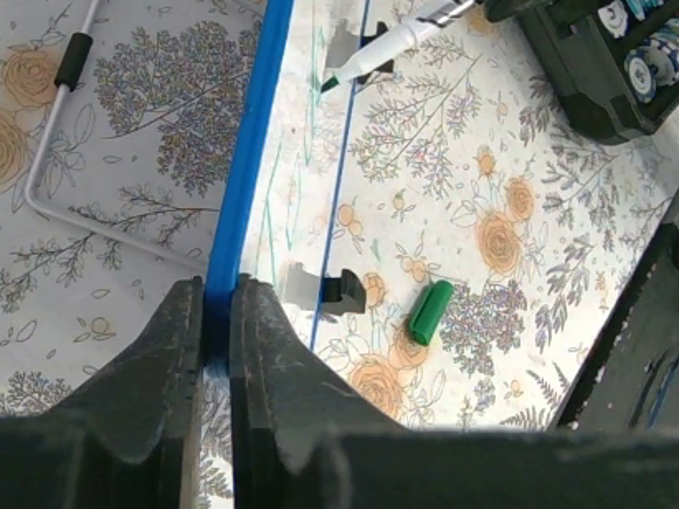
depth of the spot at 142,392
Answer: The scene depth at the spot at 142,392 is 85 mm.
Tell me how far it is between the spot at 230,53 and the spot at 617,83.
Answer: From the spot at 230,53 to the spot at 617,83 it is 287 mm.
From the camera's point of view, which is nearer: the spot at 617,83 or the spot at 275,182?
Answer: Depth-wise, of the spot at 617,83 and the spot at 275,182, the nearer is the spot at 275,182.
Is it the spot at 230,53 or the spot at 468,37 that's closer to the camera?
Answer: Between the spot at 468,37 and the spot at 230,53, the nearer to the camera turns out to be the spot at 230,53.
